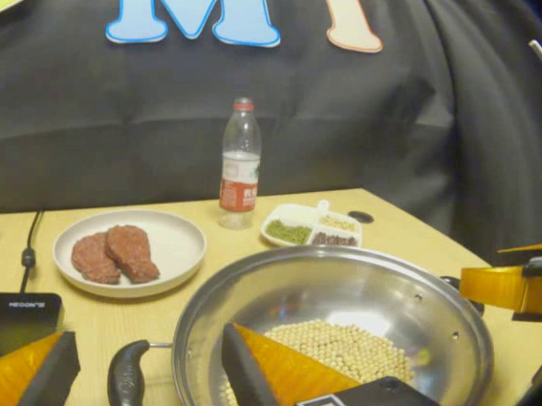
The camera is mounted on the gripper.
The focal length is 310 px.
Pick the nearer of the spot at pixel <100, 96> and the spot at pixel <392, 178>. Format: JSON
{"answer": "spot at pixel <100, 96>"}
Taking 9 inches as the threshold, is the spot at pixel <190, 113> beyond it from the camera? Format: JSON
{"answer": true}
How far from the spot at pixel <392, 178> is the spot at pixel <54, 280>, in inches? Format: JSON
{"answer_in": 34.1}
